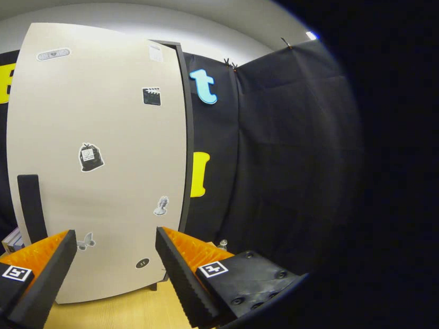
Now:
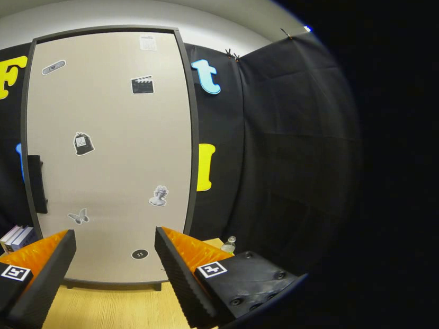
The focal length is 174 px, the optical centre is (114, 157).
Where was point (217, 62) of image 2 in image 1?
[215, 71]
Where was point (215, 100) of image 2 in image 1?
[211, 110]
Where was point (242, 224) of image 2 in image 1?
[235, 229]
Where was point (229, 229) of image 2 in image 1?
[221, 233]
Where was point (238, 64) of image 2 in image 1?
[235, 74]
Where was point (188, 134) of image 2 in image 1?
[184, 143]
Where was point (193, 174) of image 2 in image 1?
[187, 181]
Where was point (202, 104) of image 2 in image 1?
[198, 114]
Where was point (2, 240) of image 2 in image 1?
[4, 241]
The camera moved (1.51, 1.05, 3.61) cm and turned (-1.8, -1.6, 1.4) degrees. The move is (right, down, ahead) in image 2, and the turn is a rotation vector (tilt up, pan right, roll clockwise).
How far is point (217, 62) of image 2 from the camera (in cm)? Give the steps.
Same point in image 1: (215, 71)
Lens distortion: too large to triangulate
Depth by eye ≈ 88.9 cm
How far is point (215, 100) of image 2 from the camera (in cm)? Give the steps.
Same point in image 1: (211, 110)
Lens distortion: too large to triangulate
Depth by eye ≈ 90.8 cm
